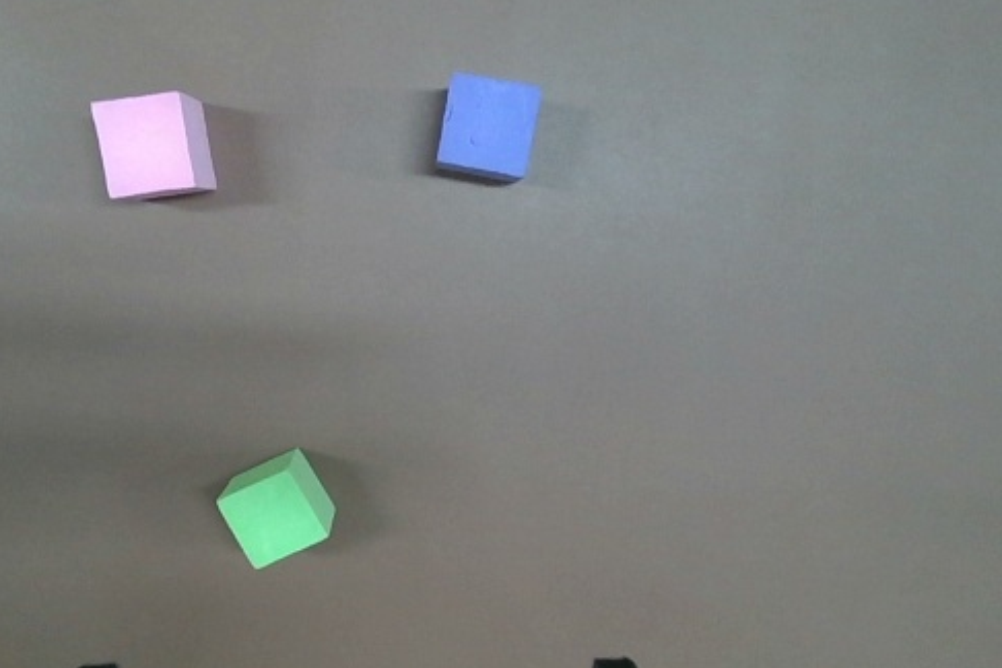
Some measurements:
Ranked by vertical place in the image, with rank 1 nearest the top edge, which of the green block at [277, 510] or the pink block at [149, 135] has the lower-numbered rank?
The pink block
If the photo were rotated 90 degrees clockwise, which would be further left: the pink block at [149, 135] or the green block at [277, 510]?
The green block
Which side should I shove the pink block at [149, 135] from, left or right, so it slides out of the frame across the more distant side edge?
Left
